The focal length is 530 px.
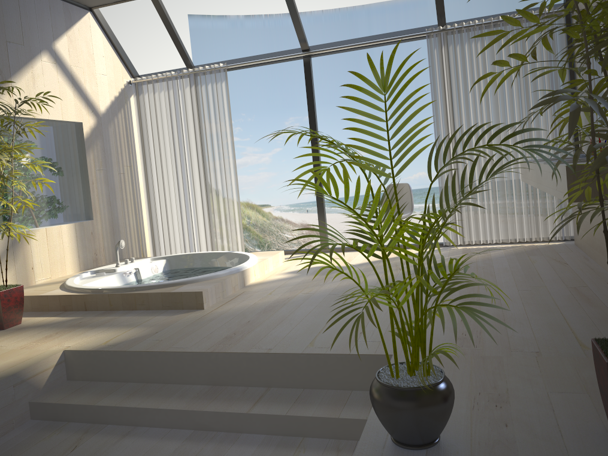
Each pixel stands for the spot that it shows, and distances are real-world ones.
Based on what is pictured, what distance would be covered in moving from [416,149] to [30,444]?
546 inches

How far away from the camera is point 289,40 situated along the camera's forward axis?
1521 cm

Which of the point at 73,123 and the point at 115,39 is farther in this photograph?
the point at 115,39

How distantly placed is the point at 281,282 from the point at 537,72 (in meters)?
2.94

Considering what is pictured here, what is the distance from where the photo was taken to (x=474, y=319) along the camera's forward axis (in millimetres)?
1446

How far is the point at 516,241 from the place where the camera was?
16.1 feet

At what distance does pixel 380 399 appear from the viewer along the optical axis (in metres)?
1.60

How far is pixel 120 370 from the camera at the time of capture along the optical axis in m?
2.90

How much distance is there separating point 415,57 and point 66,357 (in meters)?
13.9

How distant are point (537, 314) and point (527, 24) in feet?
10.00

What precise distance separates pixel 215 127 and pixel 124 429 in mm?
3777

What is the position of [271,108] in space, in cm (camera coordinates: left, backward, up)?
(96, -1532, 350)

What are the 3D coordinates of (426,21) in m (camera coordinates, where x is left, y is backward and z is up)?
(-3.46, -14.65, 5.83)

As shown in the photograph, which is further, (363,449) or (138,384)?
(138,384)

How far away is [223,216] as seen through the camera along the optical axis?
5819mm

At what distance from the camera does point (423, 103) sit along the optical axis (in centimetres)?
1497

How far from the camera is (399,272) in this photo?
421 cm

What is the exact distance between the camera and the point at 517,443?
161 centimetres

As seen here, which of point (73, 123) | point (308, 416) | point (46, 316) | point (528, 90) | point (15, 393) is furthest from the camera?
point (73, 123)

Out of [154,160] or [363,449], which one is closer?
[363,449]

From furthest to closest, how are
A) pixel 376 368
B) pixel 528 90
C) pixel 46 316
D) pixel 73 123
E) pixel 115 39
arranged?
pixel 115 39 > pixel 73 123 > pixel 528 90 > pixel 46 316 > pixel 376 368

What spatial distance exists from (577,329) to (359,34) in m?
14.0

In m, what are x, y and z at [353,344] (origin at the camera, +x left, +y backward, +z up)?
(-0.24, -2.62, -0.57)
